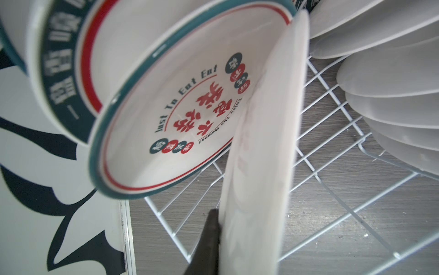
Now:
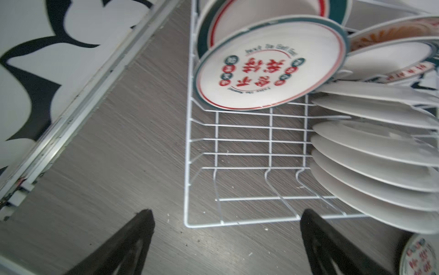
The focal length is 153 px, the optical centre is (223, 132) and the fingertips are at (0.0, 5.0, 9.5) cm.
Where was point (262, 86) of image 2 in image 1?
[229, 107]
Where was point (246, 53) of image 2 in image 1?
[161, 131]
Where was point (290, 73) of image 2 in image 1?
[241, 74]
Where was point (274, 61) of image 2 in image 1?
[205, 95]
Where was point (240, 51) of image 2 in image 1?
[152, 138]
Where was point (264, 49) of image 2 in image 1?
[173, 109]
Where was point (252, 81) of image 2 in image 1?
[211, 119]
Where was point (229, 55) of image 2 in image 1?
[149, 148]
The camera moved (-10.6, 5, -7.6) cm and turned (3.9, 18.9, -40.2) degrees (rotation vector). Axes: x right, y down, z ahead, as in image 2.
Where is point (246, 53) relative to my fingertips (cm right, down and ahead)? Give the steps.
Same point in image 1: (161, 131)
Lens distortion: small
Without the rotation = (161, 131) rotated by (-3.9, -18.9, 40.2) degrees = (112, 74)
Shift in x = 112 - 246 = -134 px
Pixels from centre = 112 - 223 = -111 px
Depth = (focal length × move right - pixels from centre × move ahead) / shift = (153 × (-10.6) - (-111) × (-7.6)) / (-134) = (-1621.8 - 843.6) / (-134) = -2465.4 / (-134) = 18.4 cm
Right of the camera ≈ 2.7 cm
Down from the camera ≈ -8.9 cm
From the fingertips = (right, down, depth) - fingertips = (2.7, -8.9, 18.4) - (0.0, 5.0, 9.5) = (2.7, -13.9, 8.9) cm
Would closing now pinch that exact spot? no
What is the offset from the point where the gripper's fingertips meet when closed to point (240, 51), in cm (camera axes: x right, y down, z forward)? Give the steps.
Same point in image 1: (152, 138)
Lens distortion: small
Without the rotation = (152, 138) rotated by (-3.9, -18.9, 40.2) degrees = (96, 72)
Shift in x = 96 - 240 = -144 px
Pixels from centre = 96 - 223 = -127 px
Depth = (focal length × move right - pixels from centre × move ahead) / shift = (153 × (-10.6) - (-127) × (-7.6)) / (-144) = (-1621.8 - 965.2) / (-144) = -2587 / (-144) = 18.0 cm
Right of the camera ≈ 2.0 cm
Down from the camera ≈ -8.9 cm
From the fingertips = (right, down, depth) - fingertips = (2.0, -8.9, 18.0) - (0.0, 5.0, 9.5) = (2.0, -13.9, 8.5) cm
Would closing now pinch that exact spot? no
